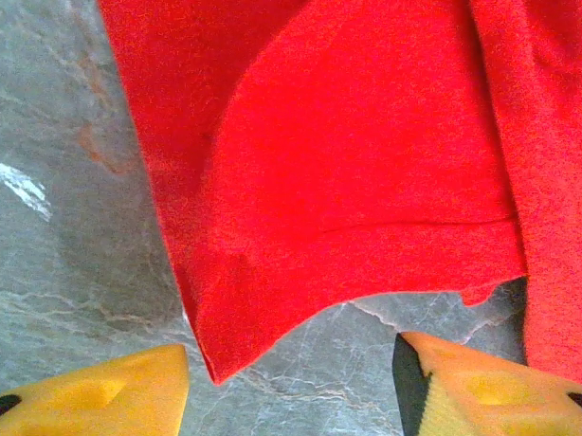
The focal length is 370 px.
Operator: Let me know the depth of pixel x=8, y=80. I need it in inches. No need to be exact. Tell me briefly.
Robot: The z-distance from the camera to pixel x=8, y=80 is 3 inches.
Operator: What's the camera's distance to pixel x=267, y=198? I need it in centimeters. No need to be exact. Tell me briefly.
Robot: From where the picture was taken, pixel x=267, y=198 is about 10 centimeters away.
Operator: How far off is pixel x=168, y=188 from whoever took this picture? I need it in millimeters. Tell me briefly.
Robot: From the viewpoint of this photo, pixel x=168, y=188 is 91 millimeters away.
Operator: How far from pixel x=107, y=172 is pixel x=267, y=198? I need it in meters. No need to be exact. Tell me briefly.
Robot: Going straight from pixel x=267, y=198 to pixel x=107, y=172 covers 0.04 meters.
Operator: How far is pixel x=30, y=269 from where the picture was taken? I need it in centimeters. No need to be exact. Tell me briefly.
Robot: Seen from the camera, pixel x=30, y=269 lies at a depth of 9 centimeters.
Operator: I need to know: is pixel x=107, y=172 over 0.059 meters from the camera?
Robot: Yes.
